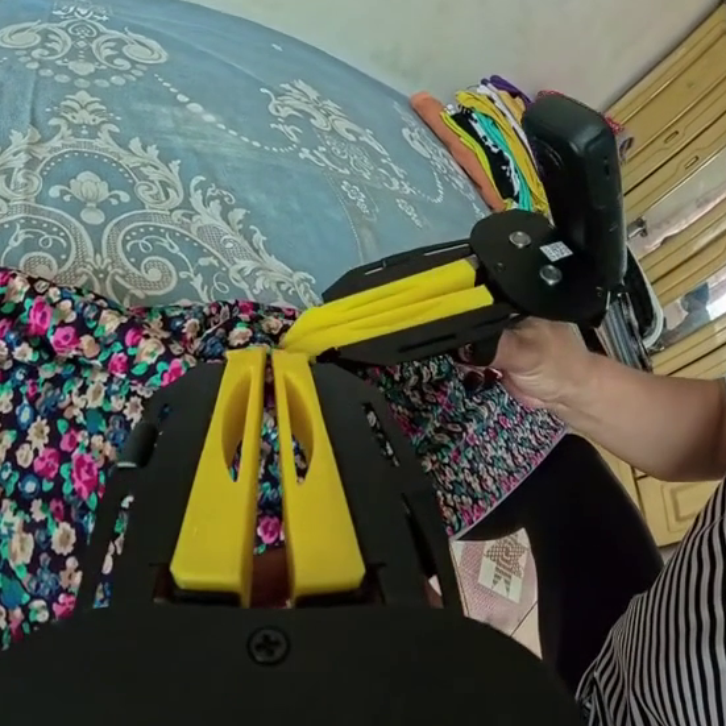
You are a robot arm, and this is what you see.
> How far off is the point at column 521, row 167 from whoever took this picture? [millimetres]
About 819mm.
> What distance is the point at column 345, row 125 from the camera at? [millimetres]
About 594mm.
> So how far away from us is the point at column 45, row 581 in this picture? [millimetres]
About 117mm.
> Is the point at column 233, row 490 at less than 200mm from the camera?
Yes.
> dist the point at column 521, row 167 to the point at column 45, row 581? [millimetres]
About 1066mm.
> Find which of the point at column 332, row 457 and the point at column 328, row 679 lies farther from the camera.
The point at column 332, row 457.
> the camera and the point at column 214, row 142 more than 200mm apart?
Yes.
